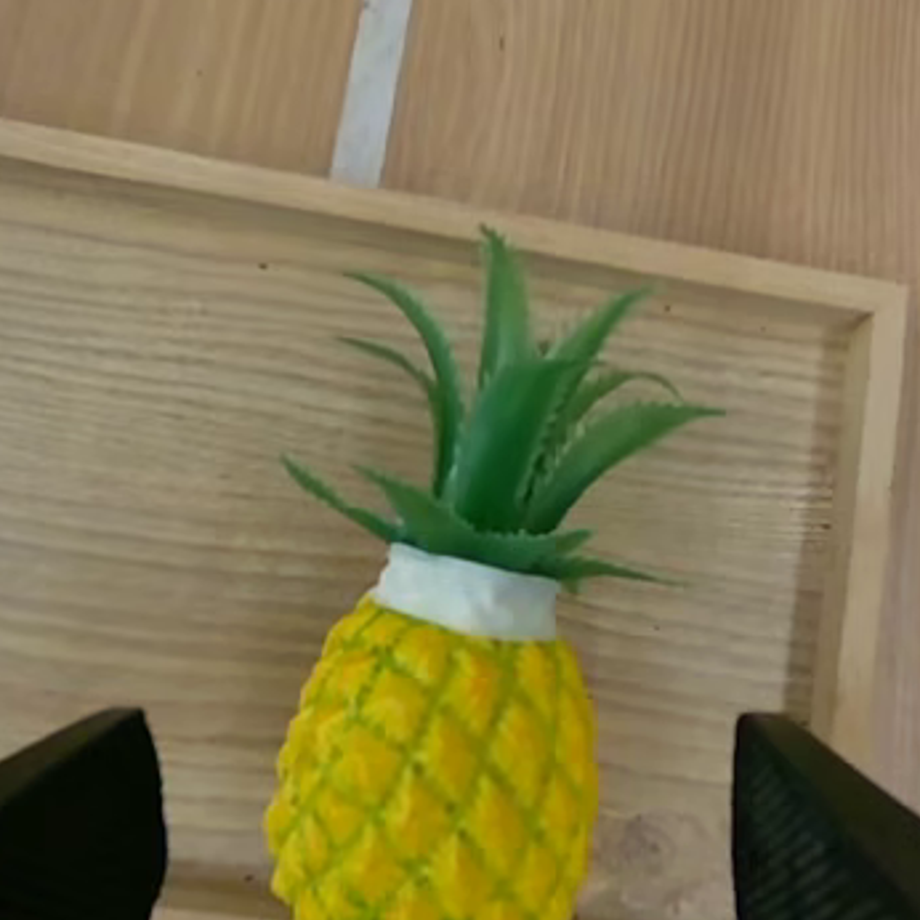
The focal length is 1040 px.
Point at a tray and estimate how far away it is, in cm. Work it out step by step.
Position in the image: (19, 360)
Edge pixels: (216, 911), (323, 182)
Size in pixels = √((323 − 216)² + (911 − 182)²) = 737 px
True size ≈ 15.4 cm
Depth = focal length × true size ÷ size in pixels = 1040 × 15.4 ÷ 737 = 21.7 cm
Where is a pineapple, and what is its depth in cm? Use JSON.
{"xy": [434, 809], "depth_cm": 16.5}
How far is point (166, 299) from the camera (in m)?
0.231
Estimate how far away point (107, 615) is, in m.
0.220
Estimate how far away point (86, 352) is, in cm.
22.8
